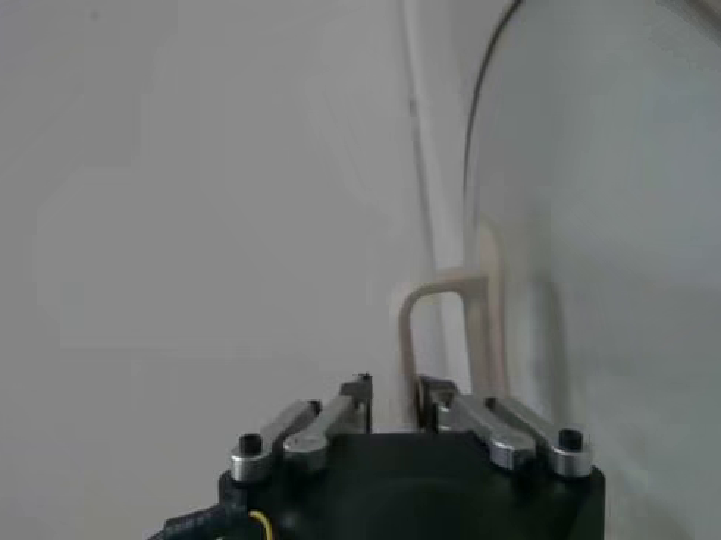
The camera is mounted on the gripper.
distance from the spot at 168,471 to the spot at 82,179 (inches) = 13.3
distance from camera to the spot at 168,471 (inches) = 21.9
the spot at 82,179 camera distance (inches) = 20.1
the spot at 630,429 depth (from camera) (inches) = 6.4
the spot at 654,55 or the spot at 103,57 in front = spot at 654,55
